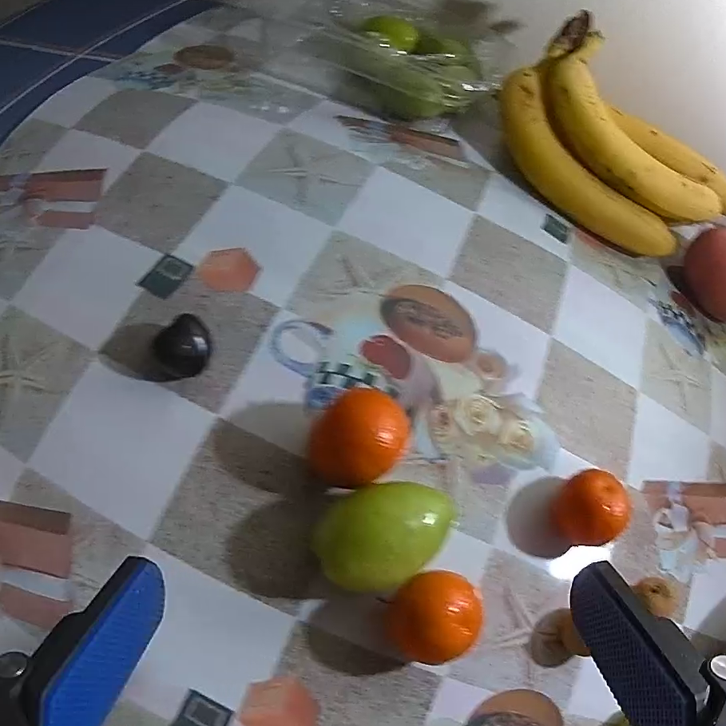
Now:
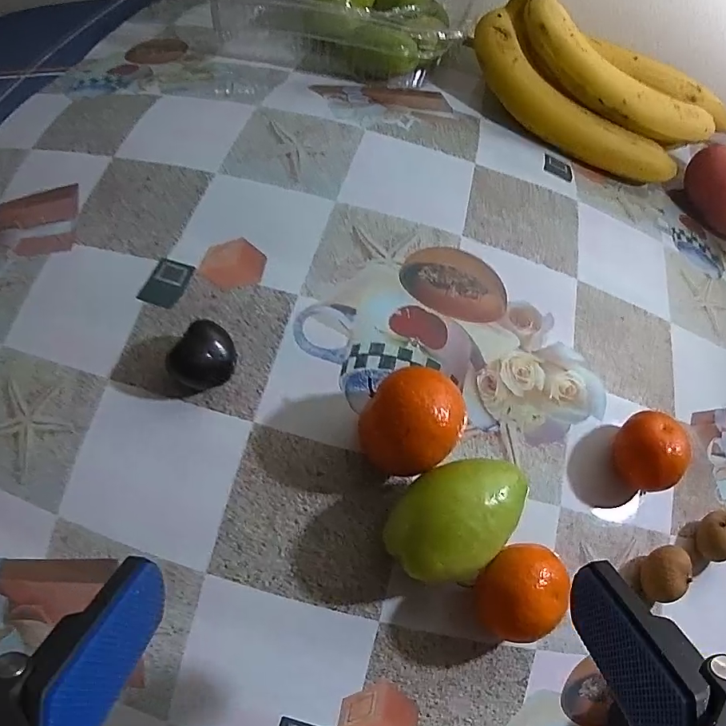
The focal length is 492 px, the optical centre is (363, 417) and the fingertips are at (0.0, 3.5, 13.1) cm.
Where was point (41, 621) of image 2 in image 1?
out of view
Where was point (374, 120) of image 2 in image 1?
[387, 157]
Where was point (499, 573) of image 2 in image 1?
[414, 594]
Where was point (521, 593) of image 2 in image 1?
[432, 616]
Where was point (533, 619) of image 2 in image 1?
[440, 642]
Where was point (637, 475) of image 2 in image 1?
[574, 528]
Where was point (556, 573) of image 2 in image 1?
[470, 603]
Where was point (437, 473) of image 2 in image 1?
[371, 489]
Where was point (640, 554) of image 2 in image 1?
[565, 606]
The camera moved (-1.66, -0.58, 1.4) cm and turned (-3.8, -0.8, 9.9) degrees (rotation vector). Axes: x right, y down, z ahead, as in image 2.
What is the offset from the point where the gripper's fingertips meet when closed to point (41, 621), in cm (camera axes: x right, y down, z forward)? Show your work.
In image 1: out of view, so can't triangulate
Estimated depth ≈ 15.0 cm
Right of the camera ≈ -12.6 cm
Down from the camera ≈ 8.0 cm
Offset = (right, down, depth) - fingertips = (-12.6, 8.0, 15.0) - (0.0, 3.5, 13.1) = (-12.6, 4.5, 1.9) cm
Between the fingers? no
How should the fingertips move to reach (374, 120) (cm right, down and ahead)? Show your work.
In image 1: (387, 157)
Lens distortion: too large to triangulate
Estimated depth ≈ 25.7 cm
Right of the camera ≈ 0.7 cm
Down from the camera ≈ -17.9 cm
Offset = (right, down, depth) - fingertips = (0.7, -17.9, 25.7) - (0.0, 3.5, 13.1) = (0.7, -21.4, 12.6) cm
Between the fingers? no
